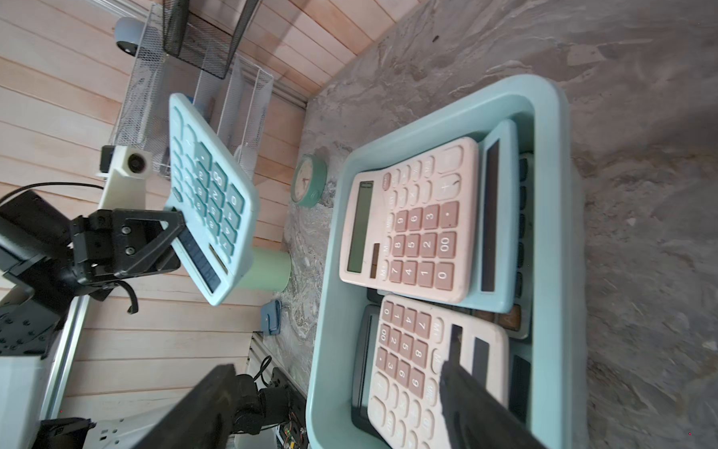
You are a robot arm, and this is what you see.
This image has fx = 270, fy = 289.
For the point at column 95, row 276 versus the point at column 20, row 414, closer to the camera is the point at column 95, row 276.
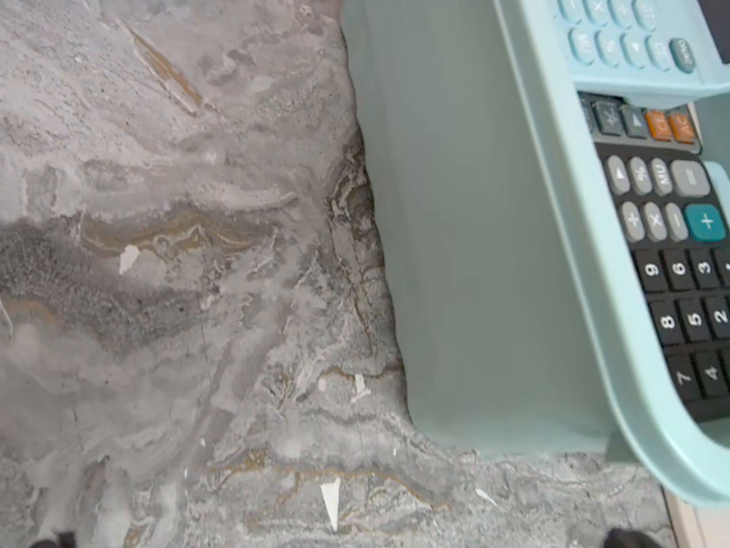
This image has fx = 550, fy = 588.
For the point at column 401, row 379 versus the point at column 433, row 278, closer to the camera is the point at column 433, row 278.
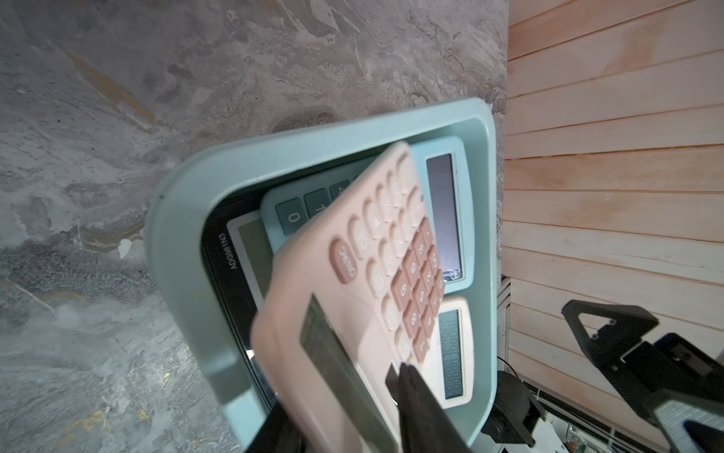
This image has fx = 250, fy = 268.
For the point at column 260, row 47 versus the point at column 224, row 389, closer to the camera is the point at column 224, row 389.
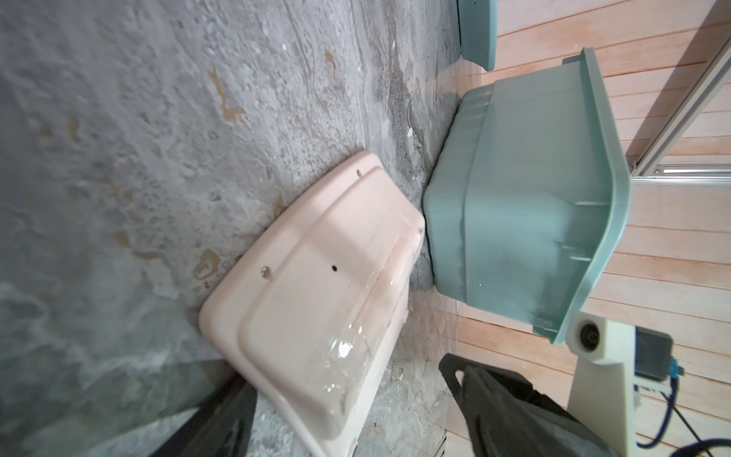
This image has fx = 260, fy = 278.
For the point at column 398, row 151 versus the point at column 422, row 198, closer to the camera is the point at column 398, row 151.
